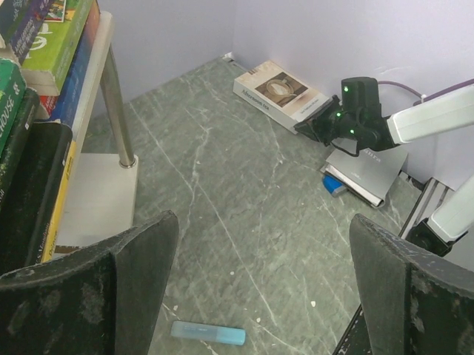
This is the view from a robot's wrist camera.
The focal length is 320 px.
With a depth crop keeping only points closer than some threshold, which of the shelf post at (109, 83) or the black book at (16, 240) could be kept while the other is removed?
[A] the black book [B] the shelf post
A
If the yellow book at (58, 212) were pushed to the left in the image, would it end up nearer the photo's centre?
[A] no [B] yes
A
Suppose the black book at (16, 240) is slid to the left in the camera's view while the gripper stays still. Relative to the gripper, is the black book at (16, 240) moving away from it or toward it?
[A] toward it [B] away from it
B
